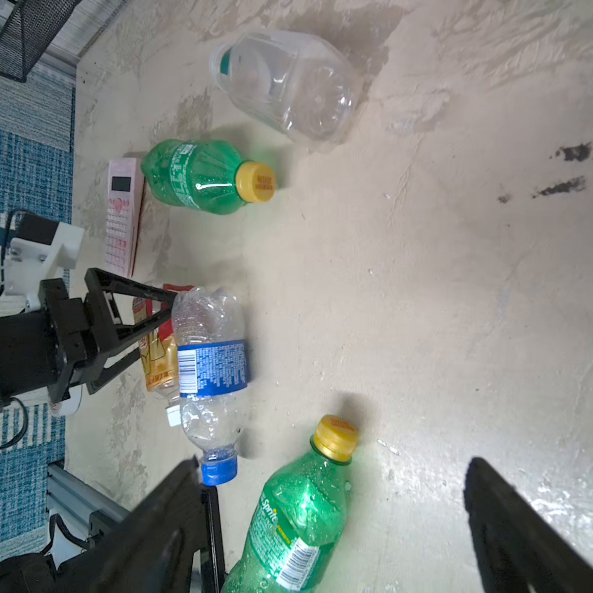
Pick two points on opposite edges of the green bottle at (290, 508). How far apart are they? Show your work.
Actual span ≈ 6.0 cm
Endpoints: (260, 496), (342, 529)
Span in pixels = √((342 - 260)² + (529 - 496)²) = 88 px
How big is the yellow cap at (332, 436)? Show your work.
Actual span ≈ 2.9 cm
Endpoints: (316, 428), (354, 448)
Span in pixels = √((354 - 316)² + (448 - 428)²) = 43 px
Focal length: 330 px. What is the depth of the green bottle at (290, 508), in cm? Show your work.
Depth = focal length × actual span / span in pixels = 330 × 6.0 / 88 = 22.5 cm
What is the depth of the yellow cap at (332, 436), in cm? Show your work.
Depth = focal length × actual span / span in pixels = 330 × 2.9 / 43 = 22.3 cm
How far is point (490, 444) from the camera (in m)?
0.196
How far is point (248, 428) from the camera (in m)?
0.317
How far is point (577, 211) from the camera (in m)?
0.177
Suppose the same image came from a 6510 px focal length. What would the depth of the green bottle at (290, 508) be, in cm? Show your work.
Depth = focal length × actual span / span in pixels = 6510 × 6.0 / 88 = 443.9 cm
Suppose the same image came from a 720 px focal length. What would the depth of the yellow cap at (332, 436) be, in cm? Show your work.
Depth = focal length × actual span / span in pixels = 720 × 2.9 / 43 = 48.6 cm
